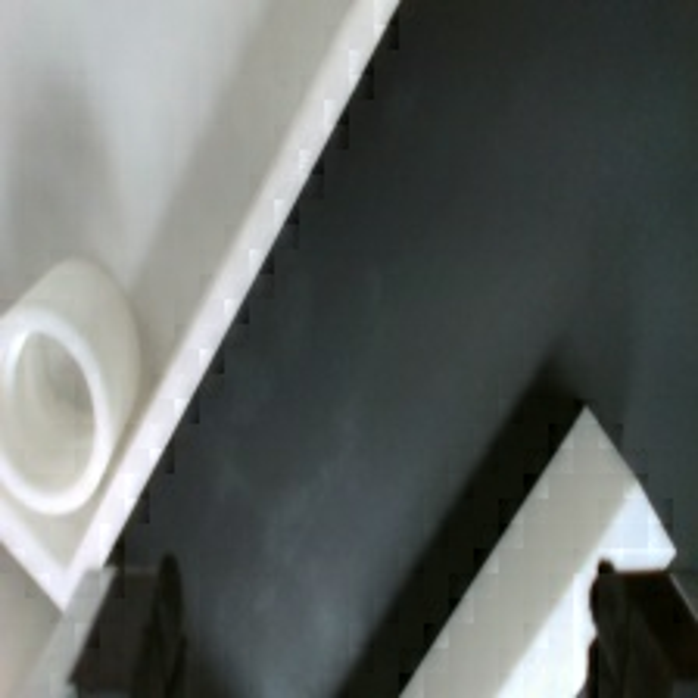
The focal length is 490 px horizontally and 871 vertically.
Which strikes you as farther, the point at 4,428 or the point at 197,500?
the point at 197,500

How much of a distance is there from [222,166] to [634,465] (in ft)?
0.50

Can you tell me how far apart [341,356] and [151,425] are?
58 mm

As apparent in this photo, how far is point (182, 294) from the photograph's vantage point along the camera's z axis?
0.15 metres

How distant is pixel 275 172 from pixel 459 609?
0.359 ft

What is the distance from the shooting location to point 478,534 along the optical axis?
0.17 metres

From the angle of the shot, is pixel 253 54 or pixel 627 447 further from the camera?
pixel 627 447

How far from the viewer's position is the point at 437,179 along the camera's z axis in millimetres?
151

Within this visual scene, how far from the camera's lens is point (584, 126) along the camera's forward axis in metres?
0.15

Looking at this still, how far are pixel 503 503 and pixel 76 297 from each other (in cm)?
13.9

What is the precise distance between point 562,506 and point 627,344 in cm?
3.9

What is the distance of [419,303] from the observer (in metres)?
0.16

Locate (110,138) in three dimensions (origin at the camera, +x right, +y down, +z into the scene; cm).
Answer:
(-6.9, -3.3, 13.9)

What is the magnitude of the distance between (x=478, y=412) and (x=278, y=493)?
2.72 inches

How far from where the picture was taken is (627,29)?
0.482 feet

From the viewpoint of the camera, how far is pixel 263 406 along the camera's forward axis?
0.16m

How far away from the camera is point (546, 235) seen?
0.16 meters

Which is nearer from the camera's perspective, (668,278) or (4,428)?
(4,428)

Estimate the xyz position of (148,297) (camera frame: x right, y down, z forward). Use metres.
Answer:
(-0.062, -0.008, 0.149)

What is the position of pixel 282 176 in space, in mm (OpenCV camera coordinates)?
(-17, -23, 117)

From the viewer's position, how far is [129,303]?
0.15m
